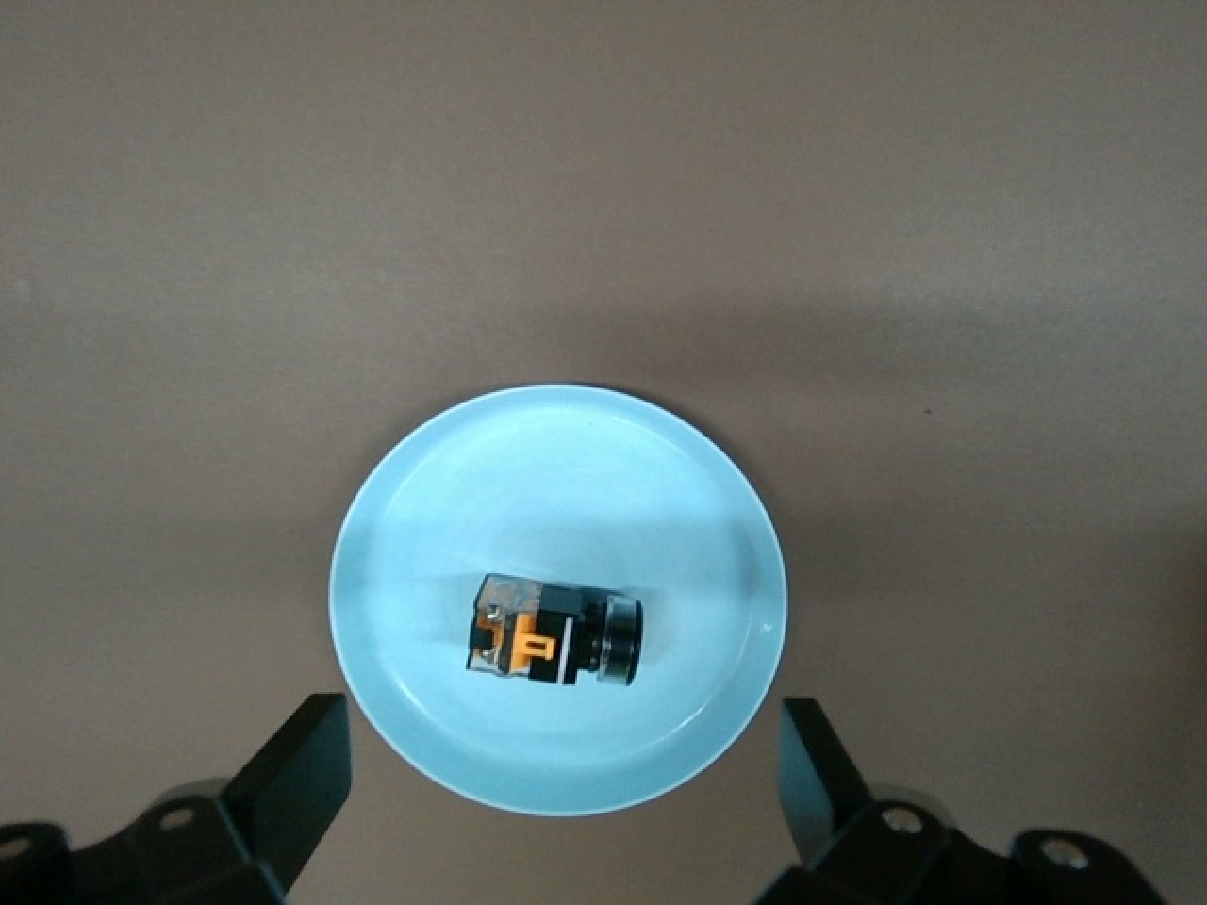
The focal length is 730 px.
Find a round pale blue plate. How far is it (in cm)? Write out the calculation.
Location: (572, 485)
Edge pixels: (330, 600), (785, 600)
Span in pixels = 785 − 330 = 455 px
Real span ≈ 18.6 cm
Distance from the camera = focal length × real span ÷ span in pixels = 730 × 18.6 ÷ 455 = 29.8 cm
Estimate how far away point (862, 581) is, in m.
0.315
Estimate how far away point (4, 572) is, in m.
0.312
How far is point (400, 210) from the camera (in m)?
0.285
